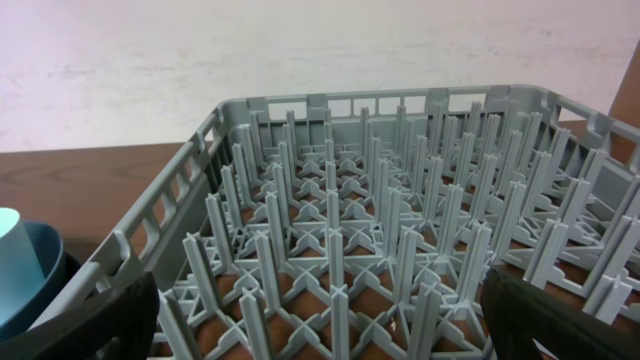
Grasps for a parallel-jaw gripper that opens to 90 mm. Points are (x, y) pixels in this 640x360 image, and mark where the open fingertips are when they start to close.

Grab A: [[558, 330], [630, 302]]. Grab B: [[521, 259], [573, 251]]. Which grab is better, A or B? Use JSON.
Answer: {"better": "B", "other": "misses"}

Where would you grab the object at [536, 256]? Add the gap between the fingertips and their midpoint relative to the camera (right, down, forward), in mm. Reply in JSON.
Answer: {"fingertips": [[525, 248], [568, 259]], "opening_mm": 28, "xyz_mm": [175, 58, 246]}

